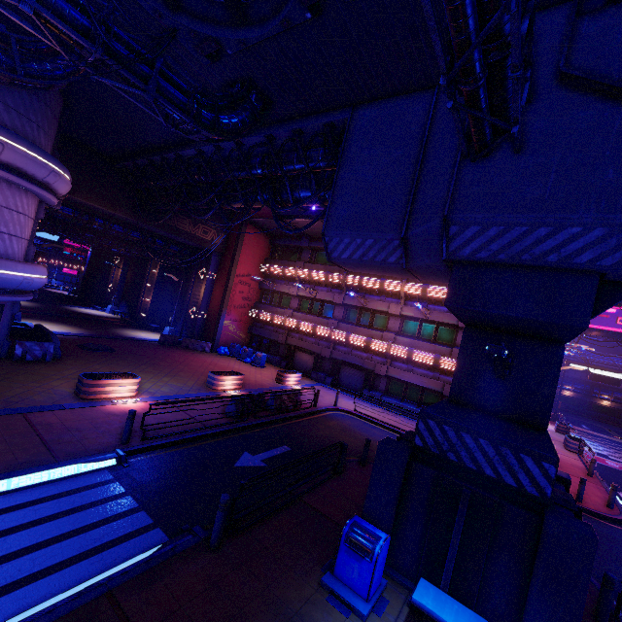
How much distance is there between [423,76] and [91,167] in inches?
842

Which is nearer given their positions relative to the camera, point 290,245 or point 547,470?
point 547,470

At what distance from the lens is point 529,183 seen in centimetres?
625

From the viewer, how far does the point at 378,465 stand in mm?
7426

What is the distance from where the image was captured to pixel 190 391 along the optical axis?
1638 cm

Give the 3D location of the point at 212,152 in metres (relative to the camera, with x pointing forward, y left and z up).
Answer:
(16.08, 5.10, 8.21)

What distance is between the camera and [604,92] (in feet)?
18.2

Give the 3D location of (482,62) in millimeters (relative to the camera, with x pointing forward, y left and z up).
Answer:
(4785, -2639, 3821)

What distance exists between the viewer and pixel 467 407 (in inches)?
290

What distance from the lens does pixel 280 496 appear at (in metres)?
8.40

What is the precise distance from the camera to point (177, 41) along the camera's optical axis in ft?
32.0

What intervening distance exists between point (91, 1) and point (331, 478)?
16452 mm

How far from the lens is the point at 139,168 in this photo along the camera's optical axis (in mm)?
20656

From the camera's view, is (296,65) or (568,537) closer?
(568,537)

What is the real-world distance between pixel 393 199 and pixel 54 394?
47.4 feet

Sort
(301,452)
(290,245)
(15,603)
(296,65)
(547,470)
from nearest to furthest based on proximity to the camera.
(15,603) < (547,470) < (296,65) < (301,452) < (290,245)

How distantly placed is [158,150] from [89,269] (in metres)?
38.1

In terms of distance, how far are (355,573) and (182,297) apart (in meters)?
30.6

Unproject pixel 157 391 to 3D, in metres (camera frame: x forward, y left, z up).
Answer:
(15.22, 7.49, -3.92)

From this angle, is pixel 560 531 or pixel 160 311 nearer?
pixel 560 531

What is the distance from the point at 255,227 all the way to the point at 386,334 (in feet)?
53.4

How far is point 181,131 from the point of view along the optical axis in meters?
9.98

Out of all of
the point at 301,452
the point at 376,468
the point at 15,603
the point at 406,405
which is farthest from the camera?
the point at 406,405
